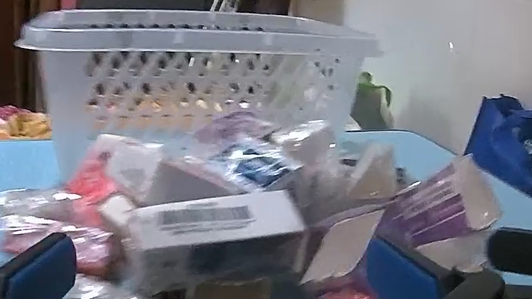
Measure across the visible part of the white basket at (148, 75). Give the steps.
Physical size ≈ 25.2 cm
Edges: (47, 96), (373, 38)
Size in pixels = √((373 - 47)² + (96 - 38)²) = 331 px
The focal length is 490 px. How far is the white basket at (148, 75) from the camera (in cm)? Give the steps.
Distance = focal length · physical size / size in pixels = 490 · 25.2 / 331 = 37.3 cm
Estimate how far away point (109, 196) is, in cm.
24.4
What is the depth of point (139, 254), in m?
0.182
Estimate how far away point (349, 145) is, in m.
0.511
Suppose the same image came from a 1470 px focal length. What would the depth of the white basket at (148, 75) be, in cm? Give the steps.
Distance = focal length · physical size / size in pixels = 1470 · 25.2 / 331 = 111.9 cm
